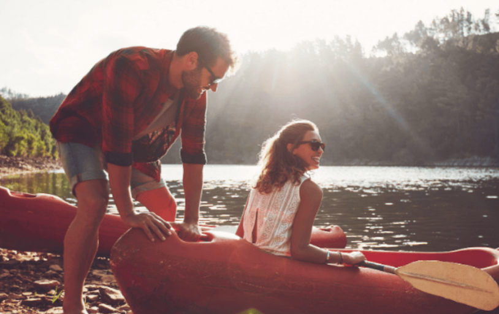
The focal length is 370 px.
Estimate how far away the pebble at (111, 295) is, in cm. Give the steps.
Edges: (99, 292), (124, 300)
Actual size ≈ 21.5 cm
Apparent size = √((124 − 99)² + (300 − 292)²) = 26 px
Distance = focal length × actual size ÷ apparent size = 370 × 21.5 ÷ 26 = 306.0 cm
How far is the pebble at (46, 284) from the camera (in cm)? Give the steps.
Edges: (32, 283), (60, 283)
Actual size ≈ 22.8 cm
Apparent size = 60 − 32 = 28 px
Distance = focal length × actual size ÷ apparent size = 370 × 22.8 ÷ 28 = 301.3 cm
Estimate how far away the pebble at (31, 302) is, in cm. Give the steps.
Edges: (21, 302), (42, 301)
Actual size ≈ 15.5 cm
Apparent size = √((42 − 21)² + (302 − 301)²) = 21 px
Distance = focal length × actual size ÷ apparent size = 370 × 15.5 ÷ 21 = 273.1 cm
